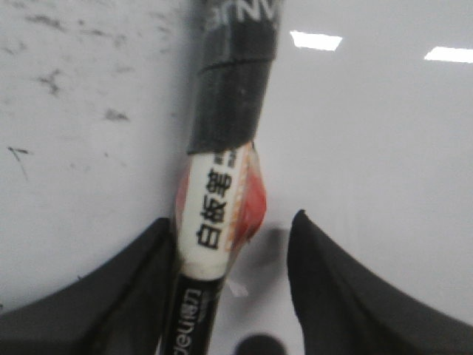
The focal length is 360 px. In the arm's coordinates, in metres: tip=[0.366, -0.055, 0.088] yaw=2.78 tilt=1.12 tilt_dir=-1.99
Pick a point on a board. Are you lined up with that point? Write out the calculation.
Board: at (383, 148)
Going straight down, the gripper lands at: (235, 266)
Gap right in the image ≈ 0.047 m
Gap up in the image ≈ 0.034 m
Image right, in the arm's axes = (cos(yaw), sin(yaw)) = (cos(2.78), sin(2.78)) = (-0.935, 0.354)
Image up, in the arm's axes = (-sin(yaw), cos(yaw)) = (-0.354, -0.935)
Move = gap right × image right + gap up × image up = 0.047 × (-0.935, 0.354) + 0.034 × (-0.354, -0.935) = (-0.056, -0.015) m
Goal = tip + move = (0.366, -0.055) + (-0.056, -0.015) = (0.310, -0.070) m
Length of the move = √((-0.056)² + (-0.015)²) = 0.058 m
Lined up (within 0.02 m)? 0.058 ≥ 0.02, so no
